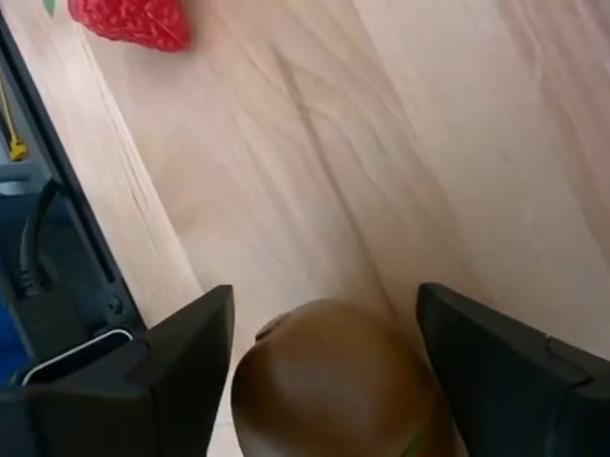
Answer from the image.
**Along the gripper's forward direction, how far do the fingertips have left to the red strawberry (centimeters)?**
3.4

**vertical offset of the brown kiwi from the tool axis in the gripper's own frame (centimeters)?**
0.6 down

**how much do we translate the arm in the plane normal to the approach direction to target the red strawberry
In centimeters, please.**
5.1 to the left / 7.0 up

